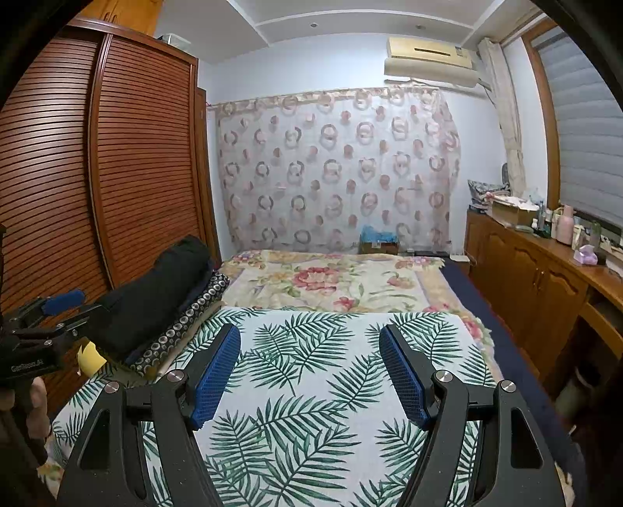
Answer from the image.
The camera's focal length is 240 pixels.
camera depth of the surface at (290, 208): 203.8 centimetres.
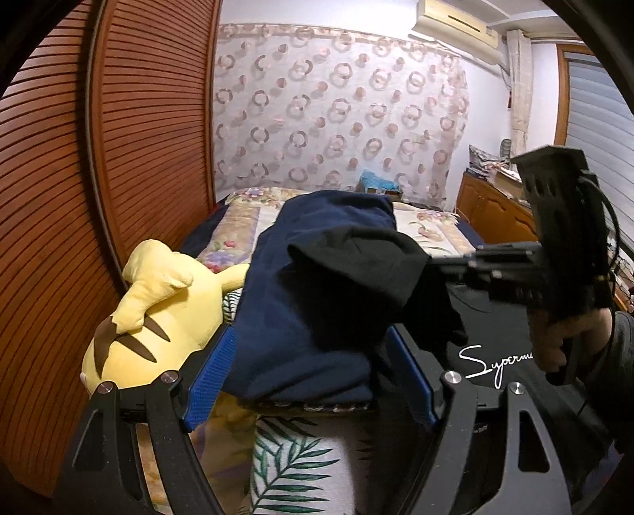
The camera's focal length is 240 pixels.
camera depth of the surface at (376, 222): 28.7 centimetres.
